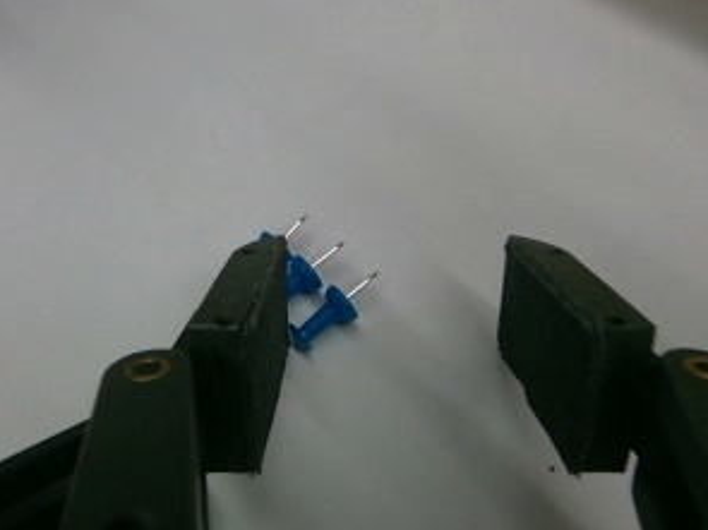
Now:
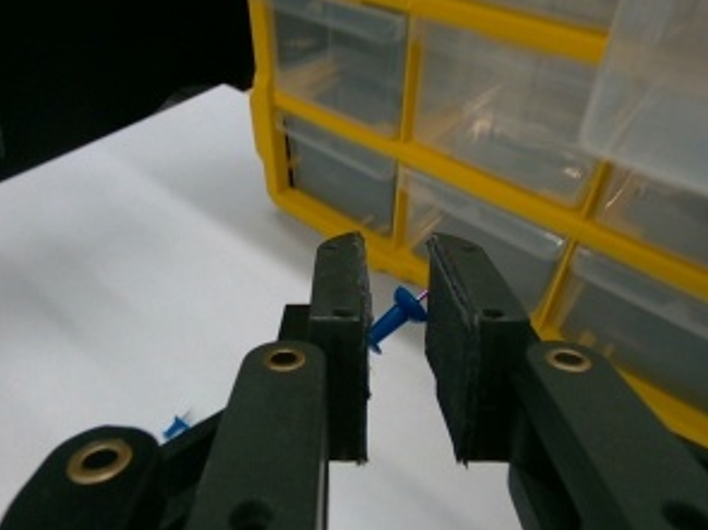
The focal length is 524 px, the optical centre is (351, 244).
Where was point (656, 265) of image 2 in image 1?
out of view
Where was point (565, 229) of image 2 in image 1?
out of view
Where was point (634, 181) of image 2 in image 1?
out of view
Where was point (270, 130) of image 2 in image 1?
out of view
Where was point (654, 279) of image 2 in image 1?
out of view
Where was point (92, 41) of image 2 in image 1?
out of view
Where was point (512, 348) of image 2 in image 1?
on the gripper
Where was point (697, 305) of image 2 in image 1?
out of view
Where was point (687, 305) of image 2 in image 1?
out of view
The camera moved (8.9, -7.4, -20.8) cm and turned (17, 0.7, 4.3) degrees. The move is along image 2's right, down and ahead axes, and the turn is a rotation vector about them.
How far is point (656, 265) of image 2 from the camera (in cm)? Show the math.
In image 1: out of view, so can't triangulate
Depth by eye ≈ 26.3 cm
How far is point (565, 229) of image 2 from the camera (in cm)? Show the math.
In image 1: out of view, so can't triangulate
Depth by eye ≈ 28.8 cm
